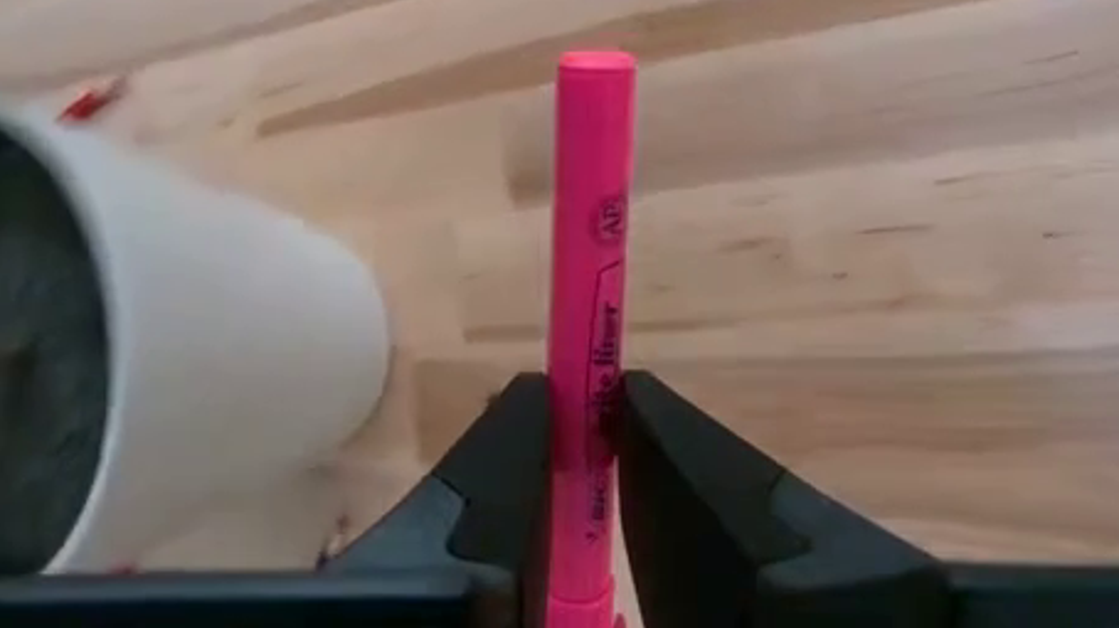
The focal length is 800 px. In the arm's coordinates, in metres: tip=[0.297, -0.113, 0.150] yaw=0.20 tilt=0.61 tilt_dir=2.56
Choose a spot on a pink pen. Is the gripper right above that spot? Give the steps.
Pink pen: pixel (592, 321)
Going straight down, the gripper lands at: (773, 353)
Gap right in the picture ~ 0.003 m
Gap up in the picture ~ 0.012 m
Picture right, in the arm's axes = (cos(yaw), sin(yaw)) = (cos(0.20), sin(0.20)) = (0.980, 0.199)
Picture up, in the arm's axes = (-sin(yaw), cos(yaw)) = (-0.199, 0.980)
Move = gap right * picture right + gap up * picture up = 0.003 * (0.980, 0.199) + 0.012 * (-0.199, 0.980) = (0.001, 0.012) m
New position = tip + move = (0.297, -0.113) + (0.001, 0.012) = (0.298, -0.101) m
Length of the move = sqrt(0.001**2 + 0.012**2) = 0.012 m
Lined up (within 0.02 m)? 0.012 < 0.02, so yes
